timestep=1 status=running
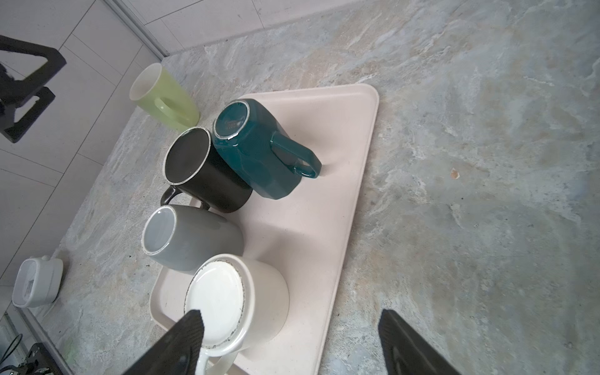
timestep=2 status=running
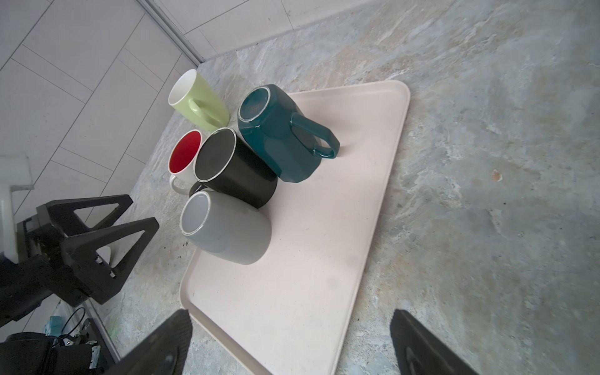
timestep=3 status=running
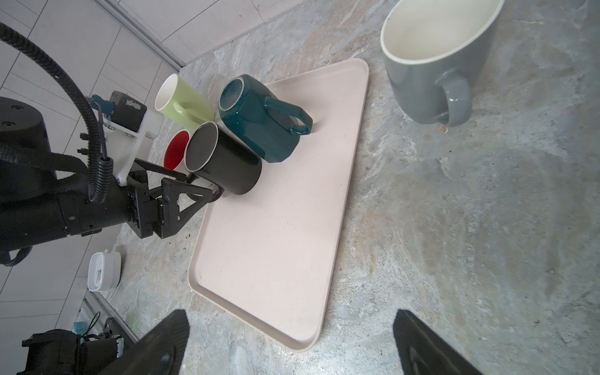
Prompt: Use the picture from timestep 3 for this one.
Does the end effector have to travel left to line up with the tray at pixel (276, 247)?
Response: Yes.

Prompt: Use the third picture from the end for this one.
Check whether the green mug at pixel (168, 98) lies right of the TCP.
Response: No.

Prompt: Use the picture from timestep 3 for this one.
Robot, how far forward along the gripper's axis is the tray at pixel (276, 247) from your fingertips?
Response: Roughly 19.0 cm.

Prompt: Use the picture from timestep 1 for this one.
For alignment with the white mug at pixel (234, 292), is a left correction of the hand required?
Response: Yes.

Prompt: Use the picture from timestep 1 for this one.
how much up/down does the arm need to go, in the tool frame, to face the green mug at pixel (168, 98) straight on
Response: 7.0 cm up.

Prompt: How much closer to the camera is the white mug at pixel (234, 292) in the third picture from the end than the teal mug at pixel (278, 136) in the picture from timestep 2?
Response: 6.5 cm.

